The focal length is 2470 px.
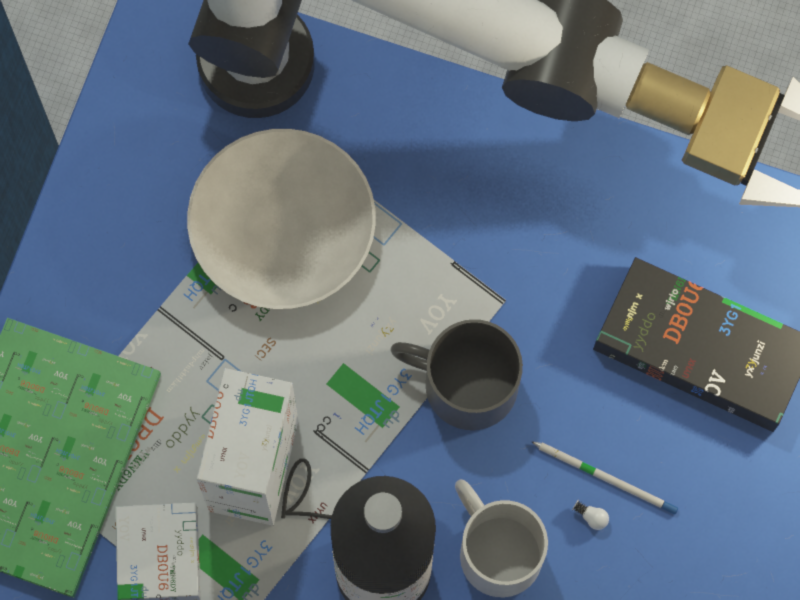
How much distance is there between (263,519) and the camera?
226.0cm

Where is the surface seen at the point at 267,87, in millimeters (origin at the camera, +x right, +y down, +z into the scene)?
(-127, -203, 2360)

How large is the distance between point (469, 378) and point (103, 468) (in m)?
0.35

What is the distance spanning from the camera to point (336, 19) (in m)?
3.41

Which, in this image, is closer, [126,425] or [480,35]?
[480,35]

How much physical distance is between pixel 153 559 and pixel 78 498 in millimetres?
94

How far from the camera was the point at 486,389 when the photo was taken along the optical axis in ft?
7.59

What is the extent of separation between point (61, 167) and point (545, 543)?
597mm

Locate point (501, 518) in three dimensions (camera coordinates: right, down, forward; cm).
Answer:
(9.4, 20.2, 228.5)

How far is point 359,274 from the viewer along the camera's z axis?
2346 millimetres

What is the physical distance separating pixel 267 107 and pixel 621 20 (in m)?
0.36

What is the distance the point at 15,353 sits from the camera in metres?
2.31

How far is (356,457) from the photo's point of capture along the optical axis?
7.547ft

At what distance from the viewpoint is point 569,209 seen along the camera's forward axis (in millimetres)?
2367

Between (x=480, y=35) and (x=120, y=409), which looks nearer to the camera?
(x=480, y=35)

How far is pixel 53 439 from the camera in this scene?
228.8 centimetres
